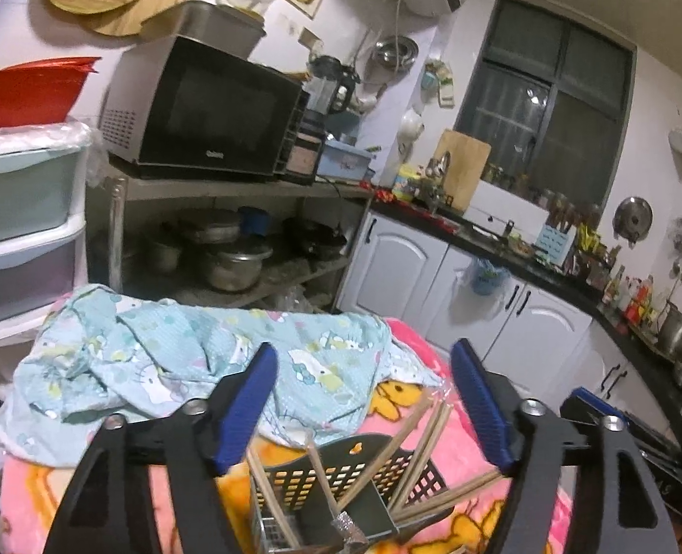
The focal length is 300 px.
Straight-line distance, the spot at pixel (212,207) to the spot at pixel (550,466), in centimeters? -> 121.4 centimeters
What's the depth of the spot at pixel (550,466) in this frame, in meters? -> 0.047 meters
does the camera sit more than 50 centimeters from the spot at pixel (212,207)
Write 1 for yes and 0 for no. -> 1
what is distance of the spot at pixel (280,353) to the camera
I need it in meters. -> 0.464 meters
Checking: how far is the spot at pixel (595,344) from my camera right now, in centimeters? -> 95.0 centimeters
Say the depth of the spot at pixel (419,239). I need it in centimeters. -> 137.1 centimeters
